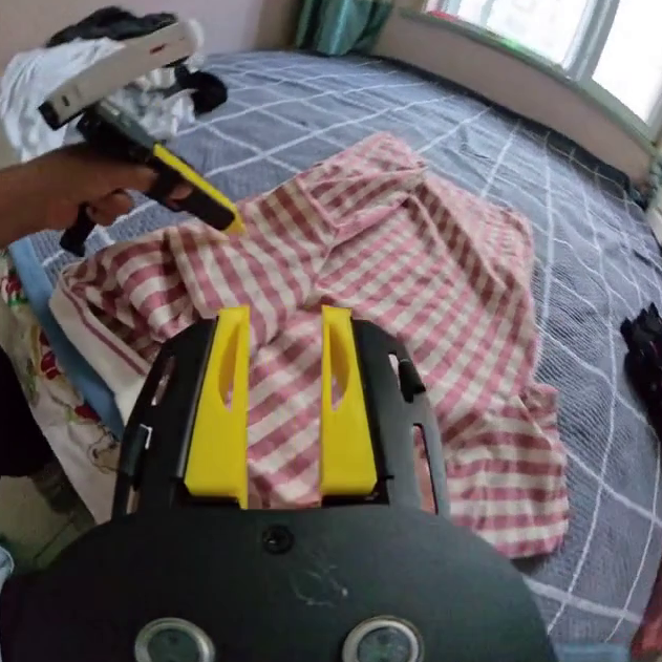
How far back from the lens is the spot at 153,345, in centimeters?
21.9 centimeters
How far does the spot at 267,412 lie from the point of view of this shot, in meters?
0.224 meters
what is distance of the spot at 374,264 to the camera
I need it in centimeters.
35.3 centimeters
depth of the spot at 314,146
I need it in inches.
19.2 inches
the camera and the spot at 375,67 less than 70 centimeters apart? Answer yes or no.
No
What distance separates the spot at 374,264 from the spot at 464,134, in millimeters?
766 millimeters
